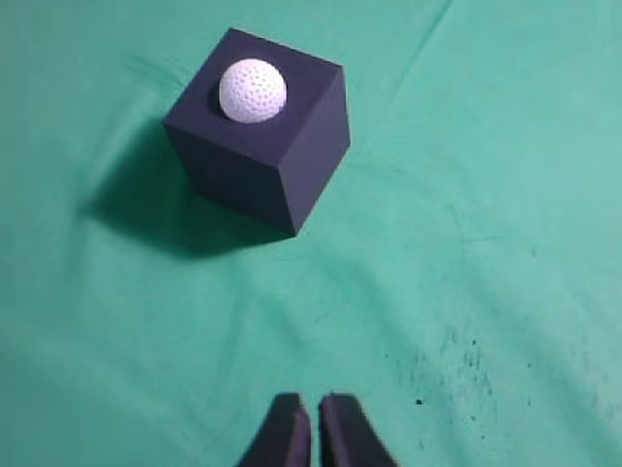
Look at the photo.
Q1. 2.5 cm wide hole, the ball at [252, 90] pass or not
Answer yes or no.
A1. no

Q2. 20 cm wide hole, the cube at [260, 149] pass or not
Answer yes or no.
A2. yes

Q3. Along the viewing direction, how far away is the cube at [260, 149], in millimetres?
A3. about 399 mm

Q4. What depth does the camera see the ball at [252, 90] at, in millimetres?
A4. about 406 mm

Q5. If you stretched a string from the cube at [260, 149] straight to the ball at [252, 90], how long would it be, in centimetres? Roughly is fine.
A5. about 4 cm

